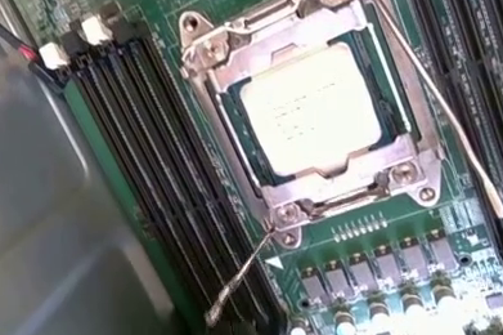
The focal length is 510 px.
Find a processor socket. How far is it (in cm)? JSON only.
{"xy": [311, 101], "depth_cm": 18.3}
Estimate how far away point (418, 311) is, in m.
0.204
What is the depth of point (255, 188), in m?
0.206
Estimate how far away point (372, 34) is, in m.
0.173
